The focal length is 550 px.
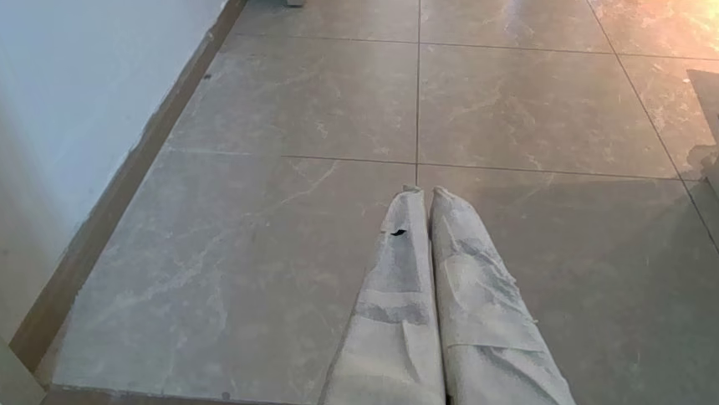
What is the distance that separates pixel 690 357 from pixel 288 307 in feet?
2.25

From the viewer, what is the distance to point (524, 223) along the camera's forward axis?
111.2 centimetres

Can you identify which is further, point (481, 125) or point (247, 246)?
point (481, 125)

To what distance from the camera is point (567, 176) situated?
4.027 ft

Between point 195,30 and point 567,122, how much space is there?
1015 millimetres

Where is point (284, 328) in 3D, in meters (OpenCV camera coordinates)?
(-0.127, 0.213, 0.912)

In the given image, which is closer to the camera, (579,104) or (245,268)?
(245,268)

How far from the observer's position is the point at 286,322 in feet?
3.02

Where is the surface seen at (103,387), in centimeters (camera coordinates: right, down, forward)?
(-39.5, 28.4, 82.9)

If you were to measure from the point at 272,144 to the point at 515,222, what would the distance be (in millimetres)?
589

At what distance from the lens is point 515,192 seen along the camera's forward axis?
46.66 inches

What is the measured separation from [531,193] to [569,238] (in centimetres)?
14.5

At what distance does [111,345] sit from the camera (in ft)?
2.90

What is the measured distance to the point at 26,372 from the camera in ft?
2.53

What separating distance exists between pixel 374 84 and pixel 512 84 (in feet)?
1.28

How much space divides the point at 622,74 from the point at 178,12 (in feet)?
4.05

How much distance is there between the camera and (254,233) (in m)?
1.08

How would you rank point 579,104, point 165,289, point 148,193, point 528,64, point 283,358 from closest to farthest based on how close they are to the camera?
point 283,358
point 165,289
point 148,193
point 579,104
point 528,64

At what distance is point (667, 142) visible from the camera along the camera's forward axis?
1333 mm

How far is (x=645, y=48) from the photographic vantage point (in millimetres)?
1711

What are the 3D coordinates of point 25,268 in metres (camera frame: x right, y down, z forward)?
(-0.522, 0.103, 0.854)

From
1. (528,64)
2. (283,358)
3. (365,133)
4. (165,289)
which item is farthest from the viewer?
(528,64)

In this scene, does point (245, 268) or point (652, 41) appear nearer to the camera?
point (245, 268)
